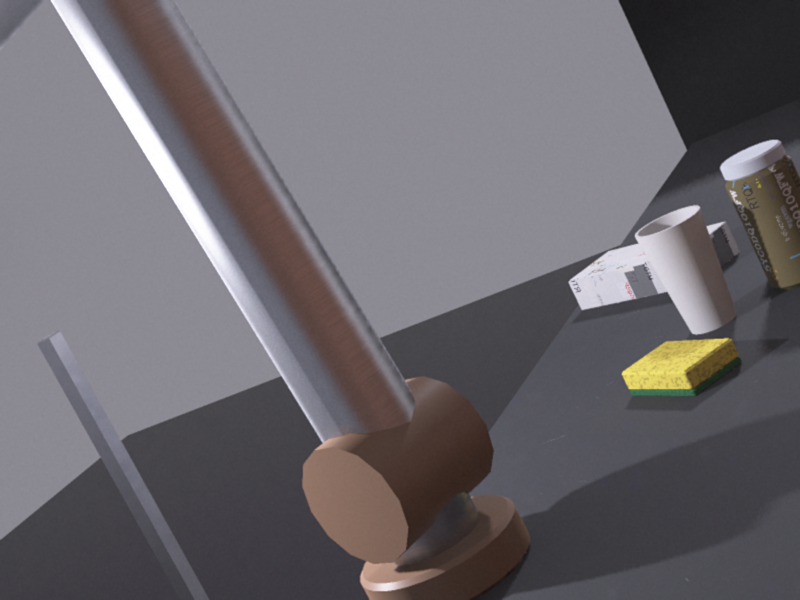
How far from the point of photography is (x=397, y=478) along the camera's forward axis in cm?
100.6

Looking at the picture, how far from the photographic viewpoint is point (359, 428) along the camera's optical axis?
1.030 m

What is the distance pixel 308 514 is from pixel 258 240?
145.35 inches

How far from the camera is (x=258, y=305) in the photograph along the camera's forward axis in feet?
3.372

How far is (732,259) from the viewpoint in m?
1.569

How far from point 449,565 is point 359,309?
0.652 ft

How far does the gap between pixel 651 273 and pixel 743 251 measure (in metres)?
0.107

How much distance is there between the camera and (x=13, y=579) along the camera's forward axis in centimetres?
573.2

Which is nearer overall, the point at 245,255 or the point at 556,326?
the point at 245,255

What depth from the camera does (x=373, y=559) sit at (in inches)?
41.34

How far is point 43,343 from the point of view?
341.5cm

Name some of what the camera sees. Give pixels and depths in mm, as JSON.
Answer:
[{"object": "jar", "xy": [768, 208], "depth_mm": 1336}]

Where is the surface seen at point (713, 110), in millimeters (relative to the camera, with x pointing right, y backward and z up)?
(522, -2355, 316)

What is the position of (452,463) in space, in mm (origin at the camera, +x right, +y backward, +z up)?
(39, -1042, -121)

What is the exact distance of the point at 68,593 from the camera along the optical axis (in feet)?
16.815

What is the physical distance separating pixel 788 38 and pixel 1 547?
16.584ft

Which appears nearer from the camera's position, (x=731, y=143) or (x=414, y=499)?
(x=414, y=499)

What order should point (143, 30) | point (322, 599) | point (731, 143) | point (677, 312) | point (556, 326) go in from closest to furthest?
1. point (143, 30)
2. point (677, 312)
3. point (731, 143)
4. point (322, 599)
5. point (556, 326)
